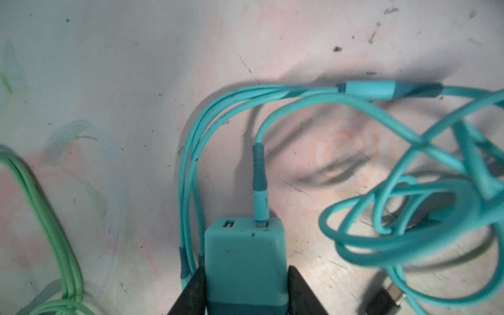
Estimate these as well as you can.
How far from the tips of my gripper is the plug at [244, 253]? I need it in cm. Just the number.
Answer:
2.3
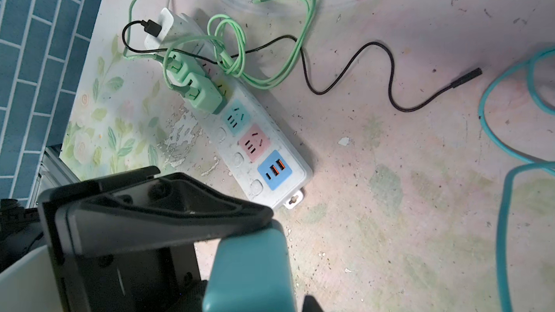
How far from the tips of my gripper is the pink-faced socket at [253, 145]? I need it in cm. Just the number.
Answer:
24.0
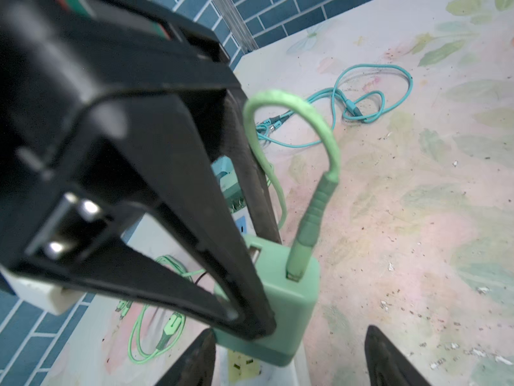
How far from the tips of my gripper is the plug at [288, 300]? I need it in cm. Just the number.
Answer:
2.6
